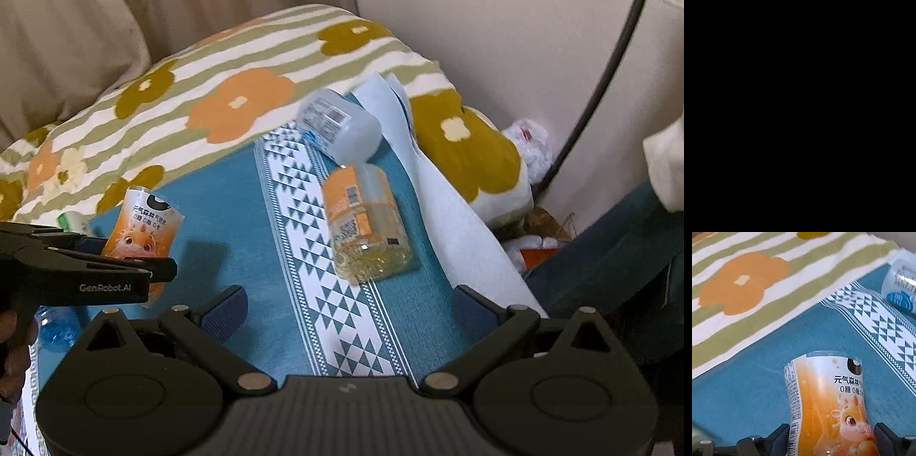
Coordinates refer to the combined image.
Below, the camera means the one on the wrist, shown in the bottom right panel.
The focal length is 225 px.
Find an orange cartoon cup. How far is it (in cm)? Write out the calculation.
Pixel: (828, 418)
Endpoints: (791, 422), (868, 420)
Apparent size = √((868 - 791)² + (422 - 420)²) = 77 px
Actual size ≈ 4.6 cm
Depth = focal length × actual size / apparent size = 225 × 4.6 / 77 = 13.4 cm
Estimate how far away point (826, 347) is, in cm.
26.7
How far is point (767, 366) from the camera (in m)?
0.256
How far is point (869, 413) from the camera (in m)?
0.231
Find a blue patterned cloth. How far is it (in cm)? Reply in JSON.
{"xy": [754, 386], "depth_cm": 24.5}
